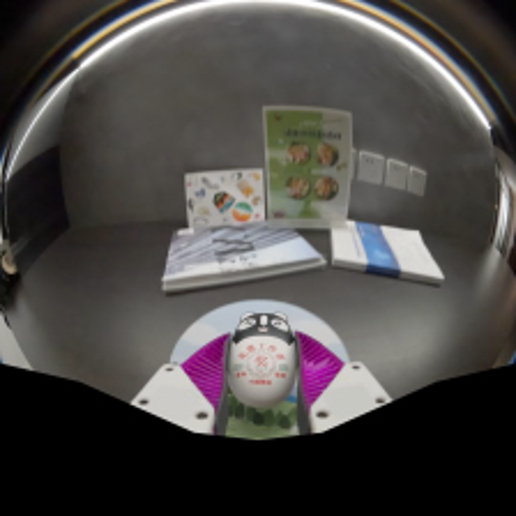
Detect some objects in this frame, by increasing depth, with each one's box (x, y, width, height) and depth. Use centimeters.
round mouse pad: [170, 299, 180, 141], 15.1 cm
gray white book: [161, 223, 166, 70], 39.4 cm
green sign: [265, 106, 87, 122], 41.5 cm
blue white book: [332, 221, 113, 65], 42.0 cm
white wall socket: [408, 166, 18, 30], 47.1 cm
white wall socket: [385, 159, 25, 32], 48.0 cm
white wall socket: [357, 152, 28, 32], 48.0 cm

